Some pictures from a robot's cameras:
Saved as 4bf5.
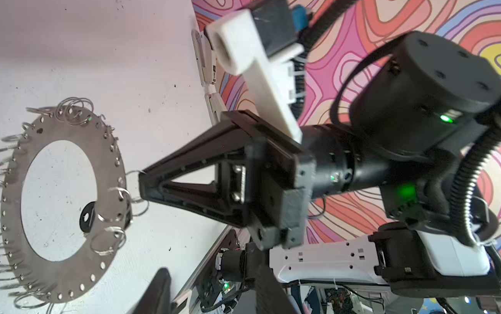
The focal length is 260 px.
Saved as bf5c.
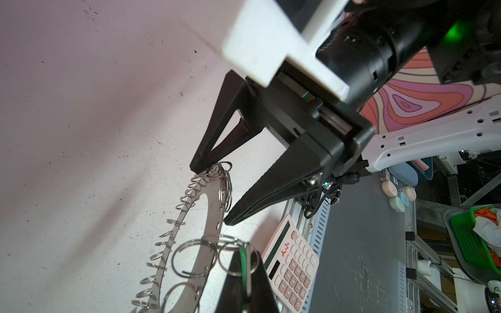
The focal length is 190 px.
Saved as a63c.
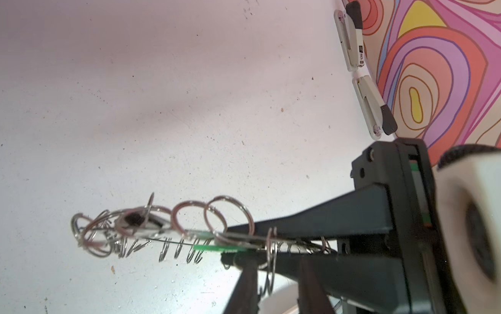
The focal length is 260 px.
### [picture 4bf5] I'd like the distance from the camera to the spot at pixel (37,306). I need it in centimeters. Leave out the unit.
27.3

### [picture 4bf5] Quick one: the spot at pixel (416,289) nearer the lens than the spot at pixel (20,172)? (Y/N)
N

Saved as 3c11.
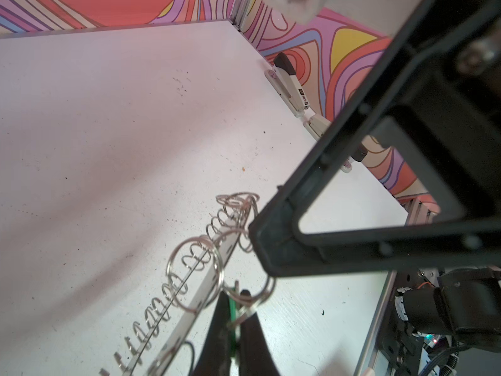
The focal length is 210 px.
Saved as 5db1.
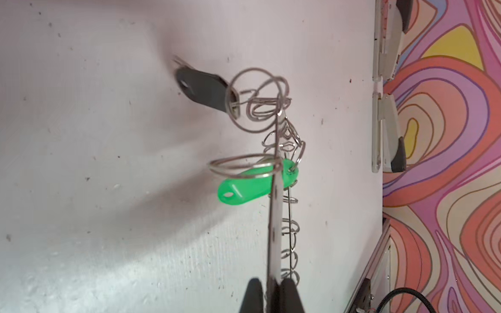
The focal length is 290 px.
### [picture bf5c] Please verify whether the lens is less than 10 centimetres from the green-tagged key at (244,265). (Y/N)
Y

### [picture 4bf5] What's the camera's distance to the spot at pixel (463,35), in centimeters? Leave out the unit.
63.1

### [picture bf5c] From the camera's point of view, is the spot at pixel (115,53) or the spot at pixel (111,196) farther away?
spot at pixel (115,53)

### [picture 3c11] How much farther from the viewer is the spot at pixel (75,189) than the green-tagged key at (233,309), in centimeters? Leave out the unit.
17.2

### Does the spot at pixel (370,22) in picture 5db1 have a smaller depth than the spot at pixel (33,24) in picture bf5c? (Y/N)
N

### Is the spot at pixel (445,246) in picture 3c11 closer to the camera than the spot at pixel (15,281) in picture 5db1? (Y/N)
Y

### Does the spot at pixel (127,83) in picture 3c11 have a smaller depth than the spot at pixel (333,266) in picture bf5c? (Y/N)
Y

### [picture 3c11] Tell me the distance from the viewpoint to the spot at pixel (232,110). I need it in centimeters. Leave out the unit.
45.0

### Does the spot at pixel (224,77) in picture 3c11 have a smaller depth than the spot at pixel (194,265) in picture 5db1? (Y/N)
N

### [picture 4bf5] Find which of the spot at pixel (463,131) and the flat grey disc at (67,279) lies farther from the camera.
flat grey disc at (67,279)

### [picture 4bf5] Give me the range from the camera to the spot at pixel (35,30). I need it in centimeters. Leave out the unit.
30.2

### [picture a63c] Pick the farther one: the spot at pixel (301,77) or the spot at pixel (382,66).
spot at pixel (382,66)

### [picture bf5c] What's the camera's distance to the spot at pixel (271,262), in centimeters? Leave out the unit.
35.4

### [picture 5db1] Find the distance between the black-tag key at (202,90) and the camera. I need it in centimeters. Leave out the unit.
19.0

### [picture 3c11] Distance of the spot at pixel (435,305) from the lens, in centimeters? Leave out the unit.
34.2

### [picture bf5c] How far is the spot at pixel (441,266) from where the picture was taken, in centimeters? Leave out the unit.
69.8

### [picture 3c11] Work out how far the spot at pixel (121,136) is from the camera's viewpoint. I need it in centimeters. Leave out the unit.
31.5

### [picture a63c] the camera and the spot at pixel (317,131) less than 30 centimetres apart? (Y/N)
N

